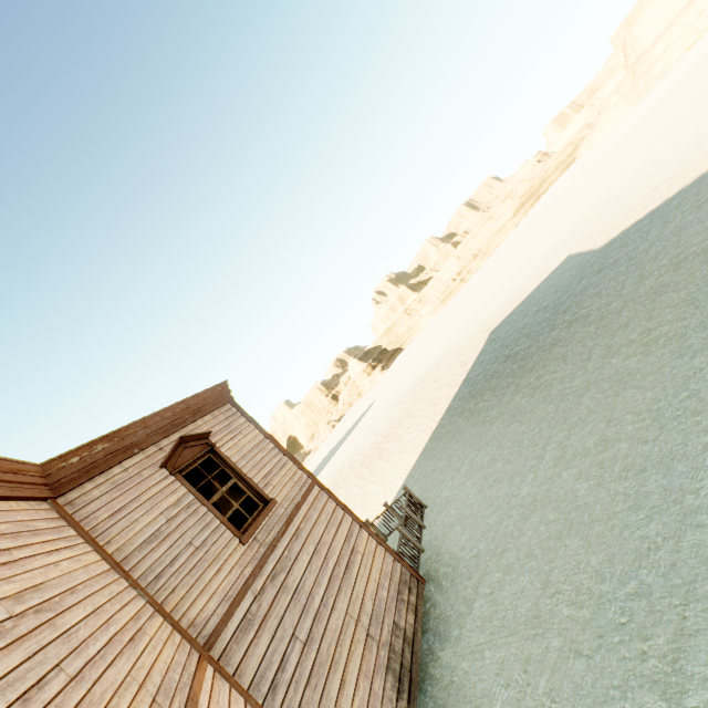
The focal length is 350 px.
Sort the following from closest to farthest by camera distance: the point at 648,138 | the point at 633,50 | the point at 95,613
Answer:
the point at 95,613 < the point at 648,138 < the point at 633,50

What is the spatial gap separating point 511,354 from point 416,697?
13519mm

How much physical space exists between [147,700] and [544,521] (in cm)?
677

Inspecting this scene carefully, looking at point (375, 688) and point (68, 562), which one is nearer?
point (68, 562)

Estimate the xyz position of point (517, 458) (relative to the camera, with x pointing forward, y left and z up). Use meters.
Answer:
(9.49, -4.38, -2.80)

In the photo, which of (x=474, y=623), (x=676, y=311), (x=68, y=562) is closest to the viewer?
(x=68, y=562)

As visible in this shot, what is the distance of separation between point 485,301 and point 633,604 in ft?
118

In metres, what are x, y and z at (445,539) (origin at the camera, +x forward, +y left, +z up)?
(9.44, -2.43, -4.94)

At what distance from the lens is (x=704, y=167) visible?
558 inches

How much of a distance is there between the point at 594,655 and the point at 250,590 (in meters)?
4.93

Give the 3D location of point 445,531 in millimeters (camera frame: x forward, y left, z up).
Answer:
(9727, -2508, -4878)

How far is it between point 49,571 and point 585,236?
89.5 ft

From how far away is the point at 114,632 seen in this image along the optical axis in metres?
3.55

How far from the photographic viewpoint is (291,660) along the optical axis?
540 cm

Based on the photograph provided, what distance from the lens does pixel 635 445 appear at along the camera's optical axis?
652cm

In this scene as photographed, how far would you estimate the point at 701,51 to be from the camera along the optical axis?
4228 cm

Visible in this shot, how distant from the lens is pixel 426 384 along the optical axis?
2945cm

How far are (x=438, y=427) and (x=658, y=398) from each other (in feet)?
36.4

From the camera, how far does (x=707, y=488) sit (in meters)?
4.91

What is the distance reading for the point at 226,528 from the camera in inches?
250

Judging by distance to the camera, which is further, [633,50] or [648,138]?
[633,50]

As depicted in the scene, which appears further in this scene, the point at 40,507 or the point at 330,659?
the point at 330,659

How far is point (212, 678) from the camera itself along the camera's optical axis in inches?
172
